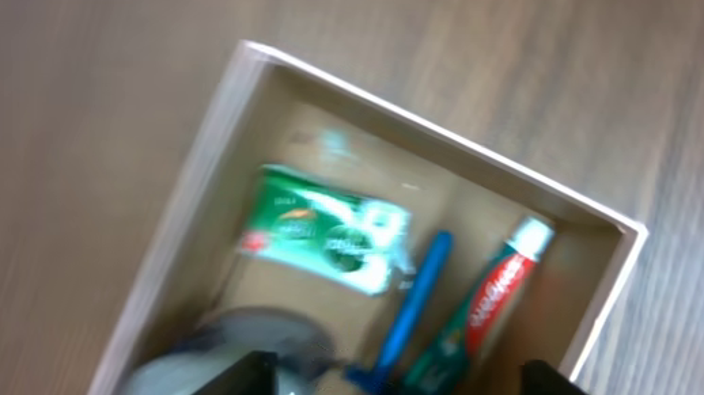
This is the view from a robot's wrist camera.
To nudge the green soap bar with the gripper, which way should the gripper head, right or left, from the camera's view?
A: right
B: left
B
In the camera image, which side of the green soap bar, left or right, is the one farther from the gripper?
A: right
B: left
B
